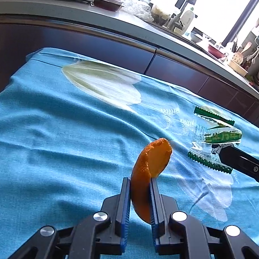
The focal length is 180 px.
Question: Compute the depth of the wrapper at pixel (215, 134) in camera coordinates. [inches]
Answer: It's 6.4 in away.

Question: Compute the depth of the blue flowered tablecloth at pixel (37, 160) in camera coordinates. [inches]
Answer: It's 6.1 in away.

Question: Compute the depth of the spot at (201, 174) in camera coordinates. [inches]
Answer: It's 9.5 in away.

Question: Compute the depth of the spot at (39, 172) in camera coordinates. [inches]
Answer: It's 5.6 in away.

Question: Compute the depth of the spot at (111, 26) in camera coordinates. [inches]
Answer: It's 18.8 in away.

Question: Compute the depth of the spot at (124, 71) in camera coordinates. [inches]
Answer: It's 13.9 in away.

